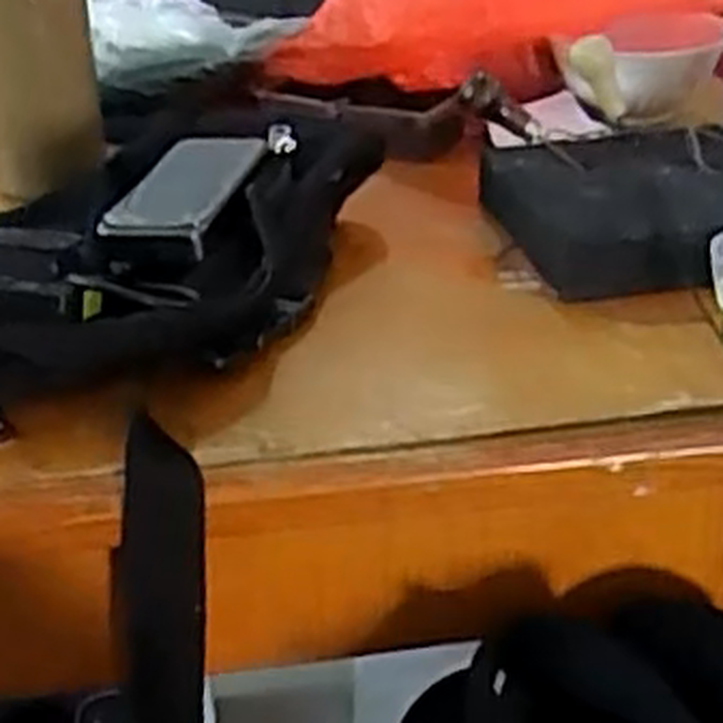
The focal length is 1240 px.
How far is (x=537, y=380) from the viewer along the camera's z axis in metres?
0.530

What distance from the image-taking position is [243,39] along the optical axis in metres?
0.818

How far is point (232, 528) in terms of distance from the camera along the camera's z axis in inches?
19.16

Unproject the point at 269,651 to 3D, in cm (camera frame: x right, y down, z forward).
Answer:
(-4.0, 12.6, 54.2)

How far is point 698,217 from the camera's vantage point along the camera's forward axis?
1.920 feet

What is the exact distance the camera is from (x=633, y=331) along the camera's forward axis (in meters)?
0.561

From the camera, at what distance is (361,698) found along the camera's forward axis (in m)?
1.120

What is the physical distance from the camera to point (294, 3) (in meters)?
0.890

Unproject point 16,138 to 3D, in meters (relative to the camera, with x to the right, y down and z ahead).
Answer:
(-0.211, -0.136, 0.761)

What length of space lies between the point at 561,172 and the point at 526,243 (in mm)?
59

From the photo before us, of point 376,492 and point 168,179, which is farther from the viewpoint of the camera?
point 168,179

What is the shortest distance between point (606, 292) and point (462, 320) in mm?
71

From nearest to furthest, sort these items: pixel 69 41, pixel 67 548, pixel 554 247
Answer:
pixel 67 548
pixel 554 247
pixel 69 41

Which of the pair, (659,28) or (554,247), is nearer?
(554,247)

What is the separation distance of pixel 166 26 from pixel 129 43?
28mm

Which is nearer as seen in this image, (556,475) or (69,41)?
(556,475)

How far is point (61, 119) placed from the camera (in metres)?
0.738

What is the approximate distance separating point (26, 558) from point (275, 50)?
44.8cm

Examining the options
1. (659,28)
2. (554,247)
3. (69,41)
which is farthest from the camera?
(659,28)

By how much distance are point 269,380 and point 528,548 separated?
13.3cm

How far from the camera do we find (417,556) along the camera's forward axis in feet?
1.706

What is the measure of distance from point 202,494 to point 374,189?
0.936 ft

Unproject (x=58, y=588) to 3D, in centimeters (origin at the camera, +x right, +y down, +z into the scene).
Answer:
(-12.2, 9.2, 50.3)
